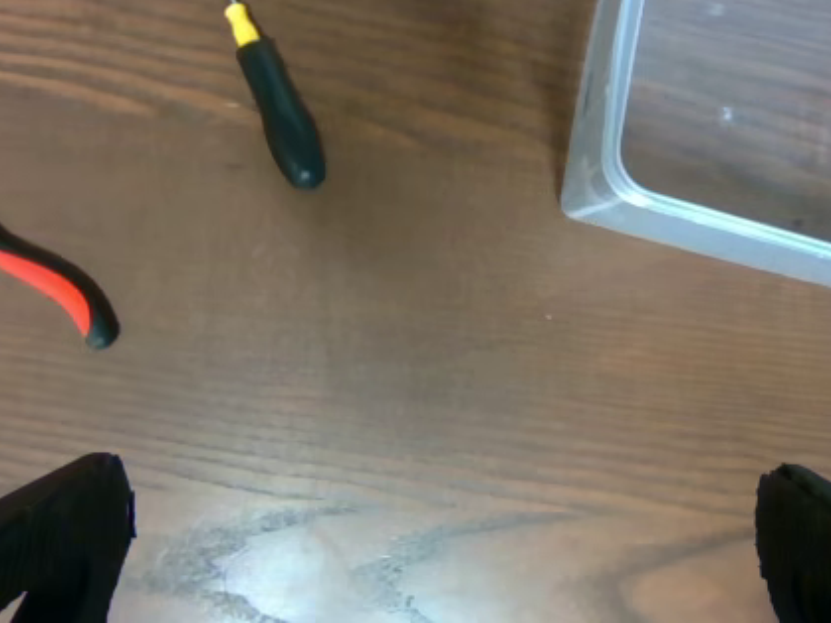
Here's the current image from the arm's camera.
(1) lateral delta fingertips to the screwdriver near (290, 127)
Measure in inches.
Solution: Left 3.0 in
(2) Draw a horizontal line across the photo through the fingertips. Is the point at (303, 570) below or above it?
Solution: Below
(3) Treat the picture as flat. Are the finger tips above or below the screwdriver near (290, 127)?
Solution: Below
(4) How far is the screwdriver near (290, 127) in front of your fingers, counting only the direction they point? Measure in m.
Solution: 0.241 m
